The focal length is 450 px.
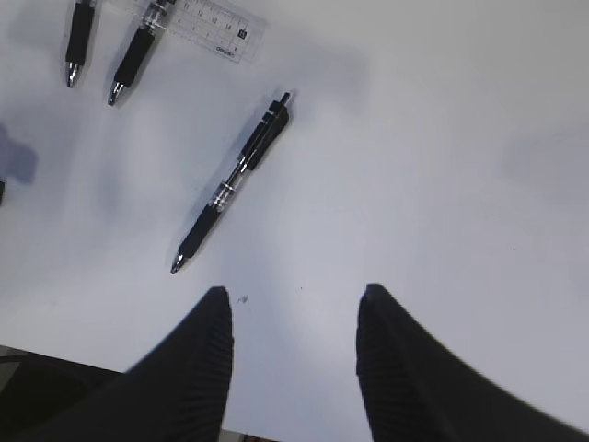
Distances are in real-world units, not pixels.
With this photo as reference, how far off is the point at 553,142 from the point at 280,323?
0.755ft

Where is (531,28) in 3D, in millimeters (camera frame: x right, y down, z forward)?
(160, -119, 309)

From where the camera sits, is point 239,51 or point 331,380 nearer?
point 239,51

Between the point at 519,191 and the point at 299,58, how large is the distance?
7.07 inches

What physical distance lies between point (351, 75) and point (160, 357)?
26.4cm

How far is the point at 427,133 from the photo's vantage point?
1.033 ft

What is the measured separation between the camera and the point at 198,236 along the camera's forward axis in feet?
1.016

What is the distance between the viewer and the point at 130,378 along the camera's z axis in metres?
0.076

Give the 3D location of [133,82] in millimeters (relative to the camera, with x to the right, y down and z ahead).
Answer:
(-110, -82, 309)

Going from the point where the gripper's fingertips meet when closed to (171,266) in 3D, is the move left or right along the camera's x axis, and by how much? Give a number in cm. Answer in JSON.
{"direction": "left", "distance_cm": 8.7}

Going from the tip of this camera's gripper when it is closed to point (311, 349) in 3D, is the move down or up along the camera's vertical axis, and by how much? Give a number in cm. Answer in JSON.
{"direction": "down", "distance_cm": 8.0}

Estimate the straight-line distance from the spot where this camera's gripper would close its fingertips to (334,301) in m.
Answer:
0.211

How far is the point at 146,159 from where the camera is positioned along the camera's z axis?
1.030 feet

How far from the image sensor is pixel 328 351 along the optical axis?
328 mm

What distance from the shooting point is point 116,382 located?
0.246 ft

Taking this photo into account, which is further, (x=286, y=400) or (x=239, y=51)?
(x=286, y=400)

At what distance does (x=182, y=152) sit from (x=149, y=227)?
2.29 inches

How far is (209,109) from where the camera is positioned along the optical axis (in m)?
0.311

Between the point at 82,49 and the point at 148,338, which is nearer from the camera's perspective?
the point at 82,49

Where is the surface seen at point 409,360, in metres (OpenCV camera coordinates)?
(0.020, 0.028, 0.081)

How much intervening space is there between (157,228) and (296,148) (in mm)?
113

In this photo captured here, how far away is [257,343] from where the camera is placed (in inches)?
12.88

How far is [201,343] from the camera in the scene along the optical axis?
0.087 metres

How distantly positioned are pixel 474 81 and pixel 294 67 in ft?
0.405

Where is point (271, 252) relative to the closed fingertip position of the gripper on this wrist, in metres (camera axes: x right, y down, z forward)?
(-0.017, 0.010, 0.200)
